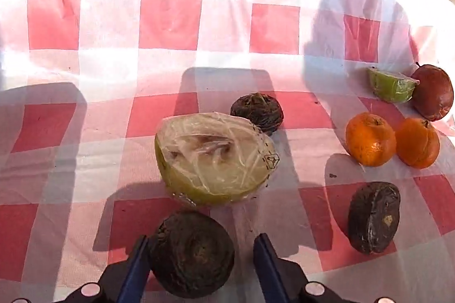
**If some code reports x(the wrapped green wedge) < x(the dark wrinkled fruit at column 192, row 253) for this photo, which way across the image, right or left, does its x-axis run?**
Left

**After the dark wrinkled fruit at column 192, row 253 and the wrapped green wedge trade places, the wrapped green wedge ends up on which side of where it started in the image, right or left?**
Left

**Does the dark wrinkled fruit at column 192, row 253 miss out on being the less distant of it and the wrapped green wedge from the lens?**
No

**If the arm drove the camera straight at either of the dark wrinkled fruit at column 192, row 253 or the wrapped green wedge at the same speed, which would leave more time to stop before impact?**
The wrapped green wedge

